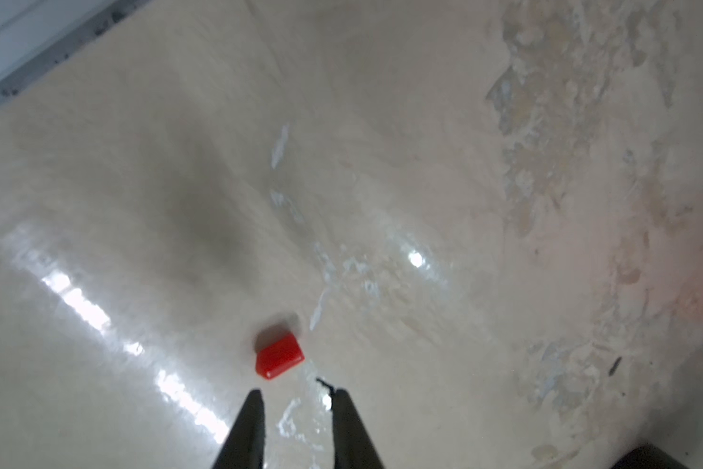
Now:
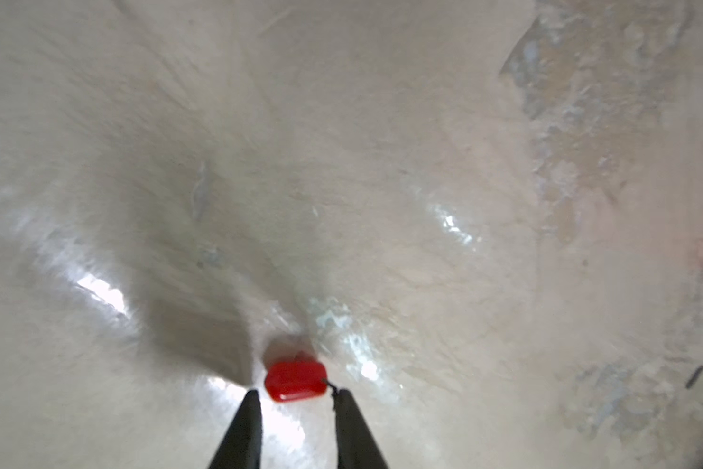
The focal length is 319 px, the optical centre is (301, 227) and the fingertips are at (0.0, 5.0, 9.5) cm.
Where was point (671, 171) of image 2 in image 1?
[596, 191]
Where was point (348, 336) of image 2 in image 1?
[364, 282]
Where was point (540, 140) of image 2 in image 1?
[508, 151]
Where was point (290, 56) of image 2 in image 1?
[352, 62]
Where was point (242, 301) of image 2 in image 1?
[293, 238]
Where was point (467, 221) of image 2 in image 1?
[456, 204]
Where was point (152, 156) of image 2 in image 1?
[252, 116]
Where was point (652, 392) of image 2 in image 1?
[584, 374]
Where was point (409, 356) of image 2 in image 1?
[406, 307]
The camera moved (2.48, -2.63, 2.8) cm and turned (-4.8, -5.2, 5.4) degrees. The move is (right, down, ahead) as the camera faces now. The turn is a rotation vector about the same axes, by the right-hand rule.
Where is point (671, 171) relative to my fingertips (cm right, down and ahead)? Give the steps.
Match in image 1: (596, 191)
Lens distortion: small
Corrected for the turn = (596, 191) rotated by (4.8, 5.2, -5.4) degrees = (654, 126)
Shift in y = 126 - 171 = -45 px
Pixels from centre = 126 - 227 = -101 px
Depth = (focal length * move down - pixels from centre * move ahead) / shift = (319 * (-2.63) - (-101) * 2.8) / (-45) = (-838.97 - (-282.8)) / (-45) = -556.17 / (-45) = 12.4 cm
Right of the camera ≈ 14.5 cm
Down from the camera ≈ -2.0 cm
Offset = (right, down, depth) - fingertips = (14.5, -2.0, 12.4) - (0.0, 5.0, 9.5) = (14.5, -7.0, 2.9) cm
Between the fingers? no
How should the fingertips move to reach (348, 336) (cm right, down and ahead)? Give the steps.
Match in image 1: (364, 282)
Lens distortion: small
Corrected for the turn = (364, 282) rotated by (4.8, 5.2, -5.4) degrees = (398, 248)
Shift in y = 248 - 336 = -88 px
Pixels from centre = 248 - 227 = 21 px
Depth = (focal length * move down - pixels from centre * move ahead) / shift = (319 * (-2.63) - 21 * 2.8) / (-88) = (-838.97 - 58.8) / (-88) = -897.77 / (-88) = 10.2 cm
Right of the camera ≈ 1.5 cm
Down from the camera ≈ 3.3 cm
Offset = (right, down, depth) - fingertips = (1.5, 3.3, 10.2) - (0.0, 5.0, 9.5) = (1.5, -1.7, 0.7) cm
Between the fingers? maybe
